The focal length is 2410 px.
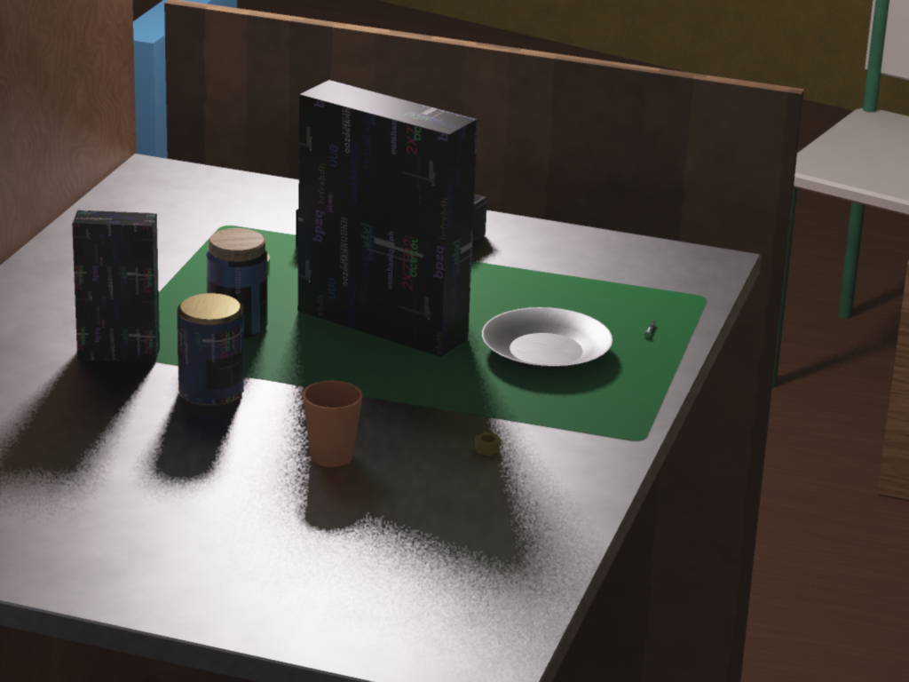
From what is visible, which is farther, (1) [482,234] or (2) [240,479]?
(1) [482,234]

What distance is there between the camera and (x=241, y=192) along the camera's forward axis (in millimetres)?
3272

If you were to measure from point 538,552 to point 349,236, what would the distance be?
22.10 inches

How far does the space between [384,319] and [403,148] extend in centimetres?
22.5

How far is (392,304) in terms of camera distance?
2.86m

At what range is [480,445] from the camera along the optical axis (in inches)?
103.94

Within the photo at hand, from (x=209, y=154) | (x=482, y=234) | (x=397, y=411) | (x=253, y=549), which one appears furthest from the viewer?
(x=209, y=154)

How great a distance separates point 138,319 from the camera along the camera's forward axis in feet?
9.13

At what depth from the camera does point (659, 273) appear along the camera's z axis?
3.09 metres

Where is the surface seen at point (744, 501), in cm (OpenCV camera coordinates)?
(41.7, 23.1, 346.7)

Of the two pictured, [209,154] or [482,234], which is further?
[209,154]

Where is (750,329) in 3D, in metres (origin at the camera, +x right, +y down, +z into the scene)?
(0.412, -0.015, 3.350)

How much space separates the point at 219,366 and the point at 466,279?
0.33 meters

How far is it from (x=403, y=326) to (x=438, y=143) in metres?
0.25

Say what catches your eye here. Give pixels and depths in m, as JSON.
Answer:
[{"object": "can", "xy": [210, 350], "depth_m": 2.684}, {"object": "plate", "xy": [547, 337], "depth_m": 2.897}]

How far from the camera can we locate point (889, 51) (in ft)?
15.64

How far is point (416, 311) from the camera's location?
284.3cm

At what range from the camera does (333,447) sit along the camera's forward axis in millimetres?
2593
